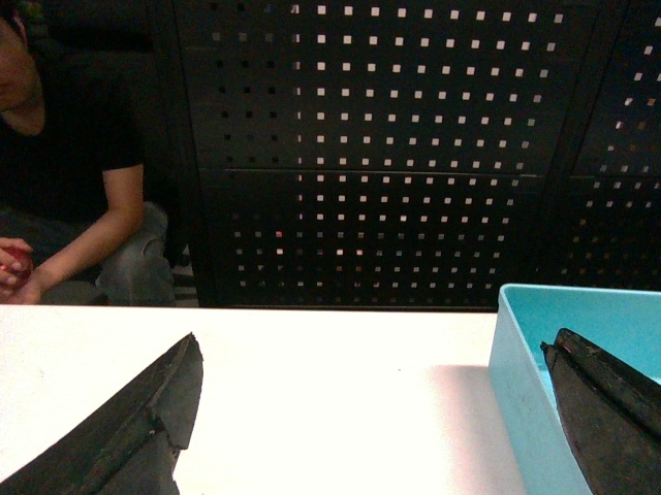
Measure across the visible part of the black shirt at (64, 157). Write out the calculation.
Physical span: about 36.6 cm
Endpoints: (40, 217), (101, 67)
Span in pixels = sqrt((101 - 40)^2 + (217 - 67)^2) = 162 px
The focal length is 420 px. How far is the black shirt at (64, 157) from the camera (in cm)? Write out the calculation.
Distance = focal length * physical span / span in pixels = 420 * 36.6 / 162 = 94.9 cm
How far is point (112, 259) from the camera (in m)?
0.931
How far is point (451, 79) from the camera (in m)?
0.628
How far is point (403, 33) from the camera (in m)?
0.591
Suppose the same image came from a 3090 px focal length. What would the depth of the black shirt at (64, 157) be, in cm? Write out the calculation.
Distance = focal length * physical span / span in pixels = 3090 * 36.6 / 162 = 698.1 cm
